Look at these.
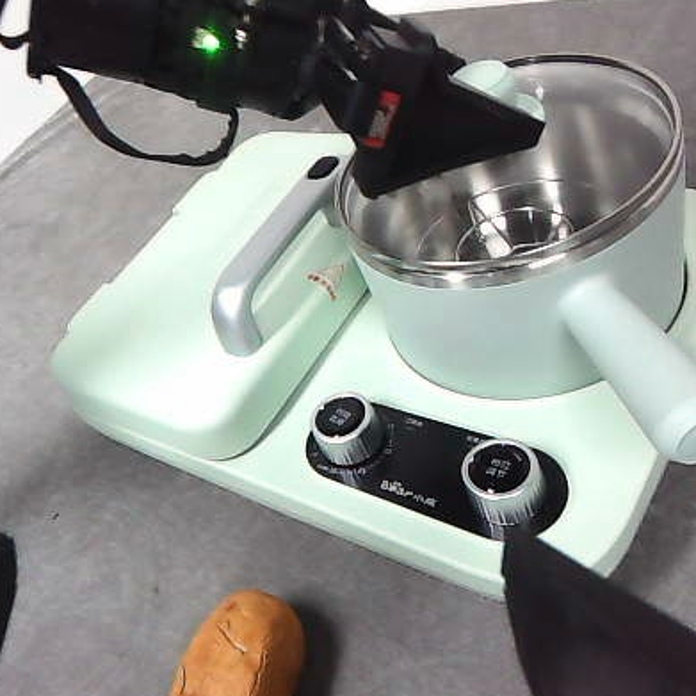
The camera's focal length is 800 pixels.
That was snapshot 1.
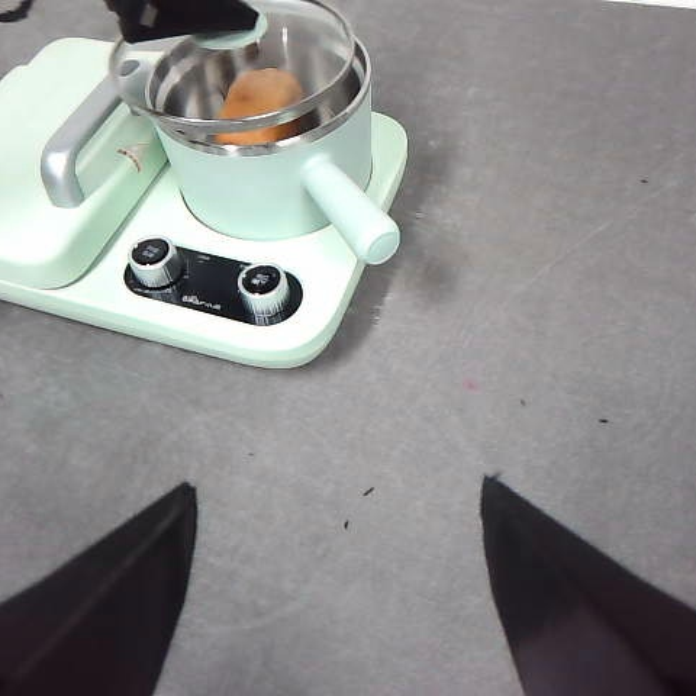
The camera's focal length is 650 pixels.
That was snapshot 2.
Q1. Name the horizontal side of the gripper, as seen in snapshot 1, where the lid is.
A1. right

